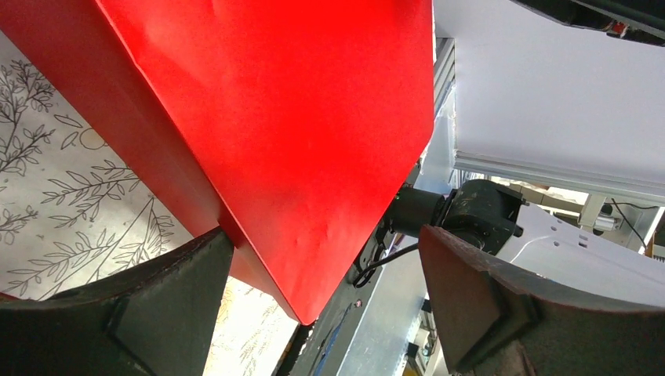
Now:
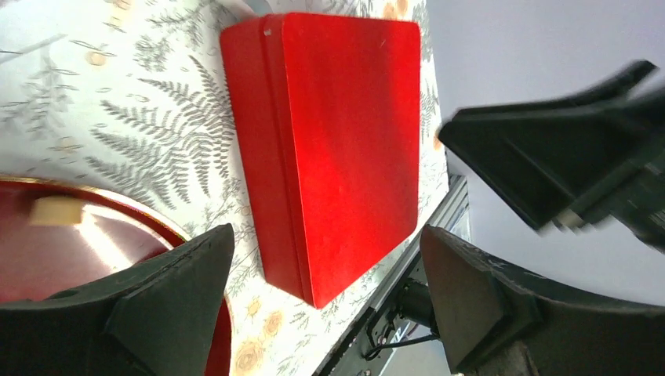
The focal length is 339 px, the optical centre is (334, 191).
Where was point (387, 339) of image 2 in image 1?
[377, 261]
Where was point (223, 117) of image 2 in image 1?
out of view
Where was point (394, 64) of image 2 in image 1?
out of view
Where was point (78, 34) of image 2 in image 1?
out of view
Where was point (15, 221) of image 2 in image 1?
out of view
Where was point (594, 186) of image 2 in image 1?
out of view
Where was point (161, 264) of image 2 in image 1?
on the gripper
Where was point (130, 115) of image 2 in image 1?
out of view
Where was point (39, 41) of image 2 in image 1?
out of view
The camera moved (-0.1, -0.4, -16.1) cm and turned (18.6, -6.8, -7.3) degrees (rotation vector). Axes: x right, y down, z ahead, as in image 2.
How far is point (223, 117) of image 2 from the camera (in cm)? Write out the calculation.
Same point in image 1: out of view, so can't triangulate
Depth by eye ≈ 28.3 cm
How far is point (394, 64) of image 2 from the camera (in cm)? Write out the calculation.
Same point in image 1: out of view, so can't triangulate
Depth by eye ≈ 34.6 cm
